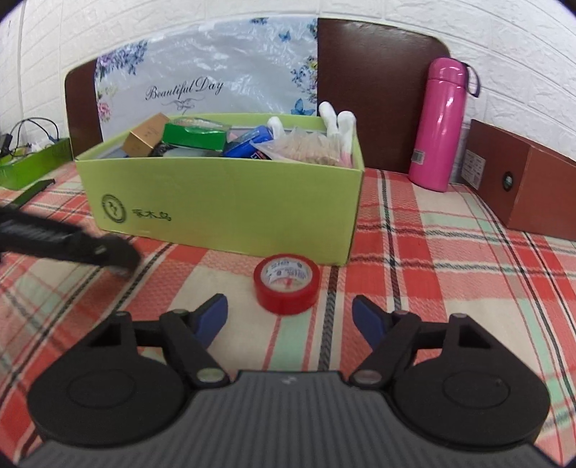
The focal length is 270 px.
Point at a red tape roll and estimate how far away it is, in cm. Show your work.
Pixel: (287, 280)
Endpoints: (255, 284), (319, 284)
Apparent size = 319 − 255 = 64 px
Real size ≈ 4.3 cm
Distance from the camera = focal length × real size / apparent size = 270 × 4.3 / 64 = 18.1 cm
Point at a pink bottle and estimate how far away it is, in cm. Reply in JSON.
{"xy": [446, 86], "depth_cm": 27.6}
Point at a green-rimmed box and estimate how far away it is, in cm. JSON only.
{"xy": [252, 207], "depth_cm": 19.8}
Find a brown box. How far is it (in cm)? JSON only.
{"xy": [144, 137], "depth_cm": 22.5}
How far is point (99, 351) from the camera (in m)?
0.055
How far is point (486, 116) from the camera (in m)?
0.340
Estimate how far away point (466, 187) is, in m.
0.355
